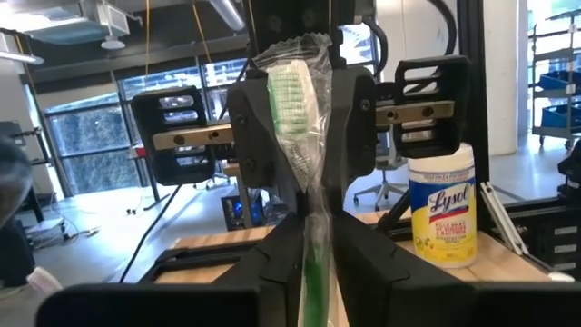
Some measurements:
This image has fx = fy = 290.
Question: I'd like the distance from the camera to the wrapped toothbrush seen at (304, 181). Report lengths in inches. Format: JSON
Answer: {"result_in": 4.0}

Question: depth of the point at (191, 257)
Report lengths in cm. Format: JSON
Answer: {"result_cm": 69.9}

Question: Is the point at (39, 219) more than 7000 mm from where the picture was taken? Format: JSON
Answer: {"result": false}

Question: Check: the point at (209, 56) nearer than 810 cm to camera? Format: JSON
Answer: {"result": true}

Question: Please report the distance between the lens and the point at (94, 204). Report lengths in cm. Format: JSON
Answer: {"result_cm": 453.2}

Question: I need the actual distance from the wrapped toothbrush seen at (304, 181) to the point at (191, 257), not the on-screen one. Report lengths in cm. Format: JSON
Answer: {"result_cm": 67.9}

